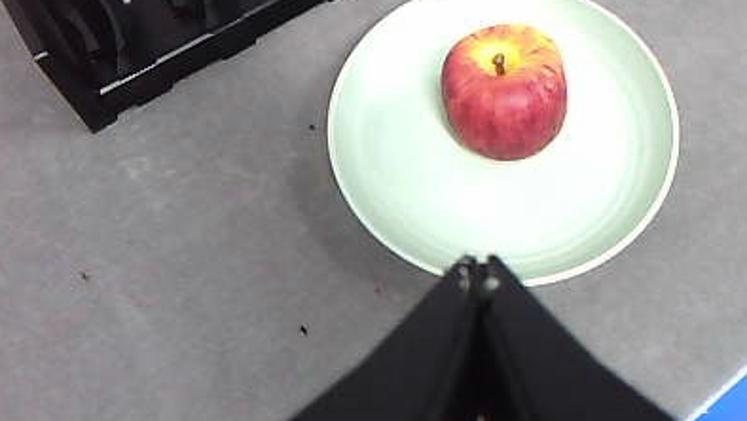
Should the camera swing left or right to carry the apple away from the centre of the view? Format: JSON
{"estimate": "left"}
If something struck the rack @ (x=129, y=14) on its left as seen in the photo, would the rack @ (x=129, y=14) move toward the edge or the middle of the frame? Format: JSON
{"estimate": "the middle"}
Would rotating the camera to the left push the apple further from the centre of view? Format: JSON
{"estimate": "yes"}
